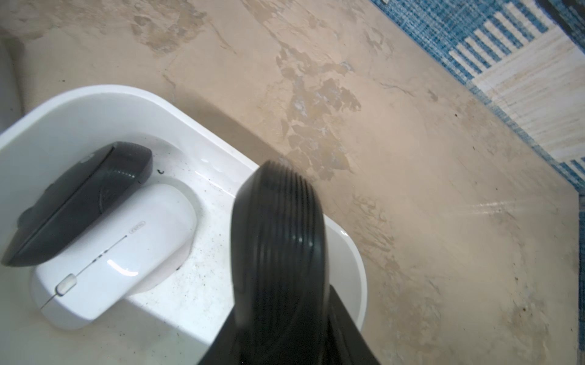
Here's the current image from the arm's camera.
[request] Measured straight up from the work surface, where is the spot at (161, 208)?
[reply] 27 mm.
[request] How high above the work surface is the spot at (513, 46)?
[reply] 65 mm.
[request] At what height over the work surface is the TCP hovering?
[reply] 117 mm.
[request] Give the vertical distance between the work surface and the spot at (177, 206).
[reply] 25 mm.
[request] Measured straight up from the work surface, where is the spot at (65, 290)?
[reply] 25 mm.
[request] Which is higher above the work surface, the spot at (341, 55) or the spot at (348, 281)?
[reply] The spot at (348, 281).
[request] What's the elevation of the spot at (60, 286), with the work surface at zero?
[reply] 25 mm.
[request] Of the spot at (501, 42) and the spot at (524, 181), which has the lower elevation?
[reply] The spot at (524, 181).
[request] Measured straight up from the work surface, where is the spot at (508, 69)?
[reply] 43 mm.
